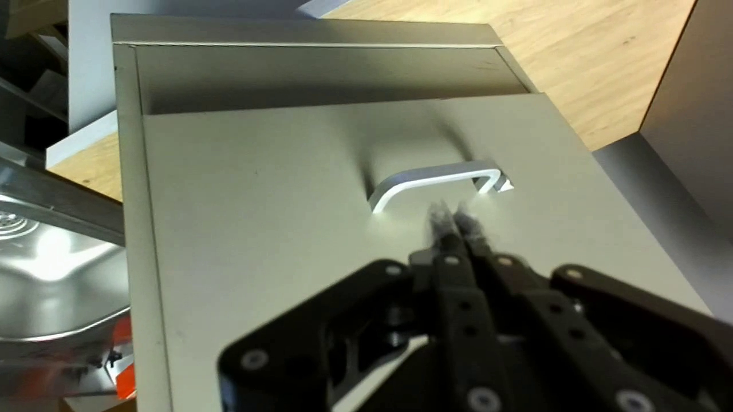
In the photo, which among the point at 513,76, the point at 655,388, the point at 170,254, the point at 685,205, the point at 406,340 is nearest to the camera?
the point at 655,388

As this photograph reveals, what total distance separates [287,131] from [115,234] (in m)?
0.389

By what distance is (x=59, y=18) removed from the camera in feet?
2.817

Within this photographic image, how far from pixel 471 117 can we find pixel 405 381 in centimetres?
29.3

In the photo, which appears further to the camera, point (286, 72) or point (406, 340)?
point (286, 72)

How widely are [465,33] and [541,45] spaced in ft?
0.468

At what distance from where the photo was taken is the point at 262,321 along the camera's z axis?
214mm

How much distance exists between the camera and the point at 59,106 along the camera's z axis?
1.176 metres

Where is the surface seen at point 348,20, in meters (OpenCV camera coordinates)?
(-0.021, -0.180, 0.408)

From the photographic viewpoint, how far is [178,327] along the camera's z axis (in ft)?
0.661

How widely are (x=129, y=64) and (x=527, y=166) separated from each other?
1.005ft

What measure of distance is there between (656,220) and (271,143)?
845 millimetres

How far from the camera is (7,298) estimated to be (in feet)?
2.634

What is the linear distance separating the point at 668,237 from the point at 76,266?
46.51 inches

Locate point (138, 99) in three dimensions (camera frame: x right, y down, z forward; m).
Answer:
(-0.159, -0.073, 0.289)

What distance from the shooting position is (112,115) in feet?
1.429

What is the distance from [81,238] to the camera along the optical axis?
0.834 m

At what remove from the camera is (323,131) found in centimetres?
30.0

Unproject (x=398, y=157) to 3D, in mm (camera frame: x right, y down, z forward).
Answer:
(21, -35, 301)

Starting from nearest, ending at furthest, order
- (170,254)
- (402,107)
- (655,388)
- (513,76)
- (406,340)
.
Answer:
(655,388) < (406,340) < (170,254) < (402,107) < (513,76)

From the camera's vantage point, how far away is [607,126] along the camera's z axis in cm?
79.0

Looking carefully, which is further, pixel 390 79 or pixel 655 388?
pixel 390 79

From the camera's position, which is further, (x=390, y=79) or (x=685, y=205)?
(x=685, y=205)
